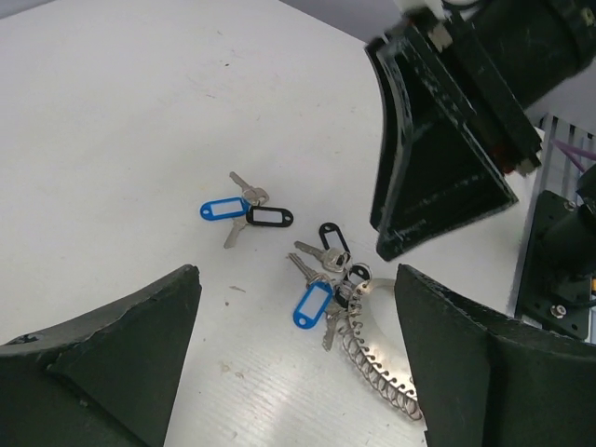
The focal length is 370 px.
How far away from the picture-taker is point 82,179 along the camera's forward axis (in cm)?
35.7

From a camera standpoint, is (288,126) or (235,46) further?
(235,46)

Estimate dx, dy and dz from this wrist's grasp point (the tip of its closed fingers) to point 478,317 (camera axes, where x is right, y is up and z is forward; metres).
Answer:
(0.044, -0.004, -0.060)

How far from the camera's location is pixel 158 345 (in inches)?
4.10

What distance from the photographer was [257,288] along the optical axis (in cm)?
32.9

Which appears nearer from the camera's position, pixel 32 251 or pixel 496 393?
pixel 496 393

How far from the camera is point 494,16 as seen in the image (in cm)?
16.5

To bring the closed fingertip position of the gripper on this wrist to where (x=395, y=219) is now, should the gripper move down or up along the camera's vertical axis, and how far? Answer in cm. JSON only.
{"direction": "up", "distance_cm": 2.2}

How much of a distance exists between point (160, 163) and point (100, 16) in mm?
295

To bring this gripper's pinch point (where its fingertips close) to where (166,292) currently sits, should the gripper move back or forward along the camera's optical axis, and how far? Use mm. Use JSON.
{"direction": "back", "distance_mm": 40}

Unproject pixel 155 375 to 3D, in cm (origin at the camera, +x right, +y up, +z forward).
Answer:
(-4.0, -4.2, 10.2)

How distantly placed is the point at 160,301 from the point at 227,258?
0.236m

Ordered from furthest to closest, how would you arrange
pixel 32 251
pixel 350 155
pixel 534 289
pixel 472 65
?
pixel 350 155 > pixel 534 289 > pixel 32 251 > pixel 472 65

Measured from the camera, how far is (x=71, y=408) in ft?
0.216

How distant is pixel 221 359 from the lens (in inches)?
11.36

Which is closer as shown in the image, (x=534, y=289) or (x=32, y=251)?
(x=32, y=251)

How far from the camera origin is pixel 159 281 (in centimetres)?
12.1

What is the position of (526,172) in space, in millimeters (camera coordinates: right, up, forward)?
(113, 27, 178)

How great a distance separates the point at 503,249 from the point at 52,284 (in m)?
0.450

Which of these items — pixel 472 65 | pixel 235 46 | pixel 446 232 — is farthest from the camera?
pixel 235 46

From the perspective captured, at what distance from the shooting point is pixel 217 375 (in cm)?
28.2

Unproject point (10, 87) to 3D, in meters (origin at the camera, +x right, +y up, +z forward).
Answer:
(-0.323, 0.158, 0.406)

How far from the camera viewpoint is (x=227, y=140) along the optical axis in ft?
1.389

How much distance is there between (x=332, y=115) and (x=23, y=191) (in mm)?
357

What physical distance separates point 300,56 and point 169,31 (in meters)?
0.192

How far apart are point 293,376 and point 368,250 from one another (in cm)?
14.7

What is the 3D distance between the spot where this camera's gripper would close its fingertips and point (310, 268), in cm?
20.1
